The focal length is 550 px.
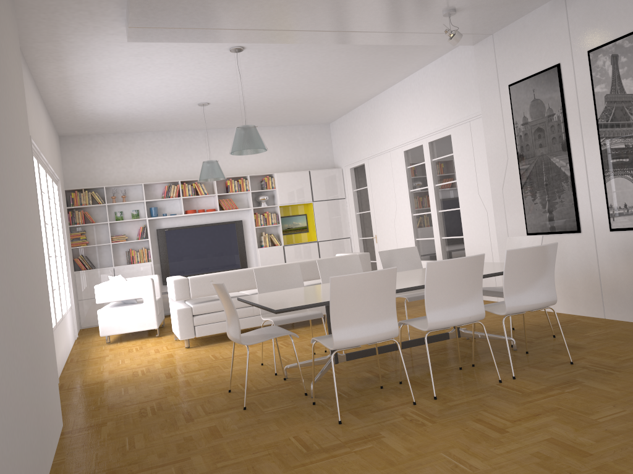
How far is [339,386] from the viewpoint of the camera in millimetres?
4266

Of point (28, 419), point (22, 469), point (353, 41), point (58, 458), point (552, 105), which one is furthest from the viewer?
point (353, 41)

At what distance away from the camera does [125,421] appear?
4022mm

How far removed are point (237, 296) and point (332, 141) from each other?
230 inches

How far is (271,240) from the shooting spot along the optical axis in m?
11.1

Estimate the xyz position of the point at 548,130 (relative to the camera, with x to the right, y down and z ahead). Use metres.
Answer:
(2.51, -1.03, 5.92)

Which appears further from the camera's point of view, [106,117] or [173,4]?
[106,117]

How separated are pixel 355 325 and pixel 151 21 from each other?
11.3ft

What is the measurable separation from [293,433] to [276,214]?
314 inches

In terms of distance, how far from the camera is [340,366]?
4.87 m

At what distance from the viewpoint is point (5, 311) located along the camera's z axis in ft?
8.13

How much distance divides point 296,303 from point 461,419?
4.42 feet

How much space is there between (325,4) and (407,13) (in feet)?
3.19

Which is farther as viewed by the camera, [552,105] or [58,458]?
[552,105]

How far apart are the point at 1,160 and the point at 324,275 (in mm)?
3307

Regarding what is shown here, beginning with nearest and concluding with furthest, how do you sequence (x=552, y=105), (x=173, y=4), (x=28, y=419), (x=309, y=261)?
(x=28, y=419)
(x=173, y=4)
(x=552, y=105)
(x=309, y=261)

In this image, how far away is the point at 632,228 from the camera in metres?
5.11

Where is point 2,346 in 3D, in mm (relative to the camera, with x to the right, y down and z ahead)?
(-1336, 515, 2329)

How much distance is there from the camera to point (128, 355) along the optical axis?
658cm

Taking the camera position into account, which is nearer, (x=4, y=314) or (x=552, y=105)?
(x=4, y=314)

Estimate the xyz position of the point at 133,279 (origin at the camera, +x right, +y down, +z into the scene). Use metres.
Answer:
(-2.84, 0.84, 8.50)

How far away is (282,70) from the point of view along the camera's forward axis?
7.60 meters

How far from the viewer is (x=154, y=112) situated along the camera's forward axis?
9.07m
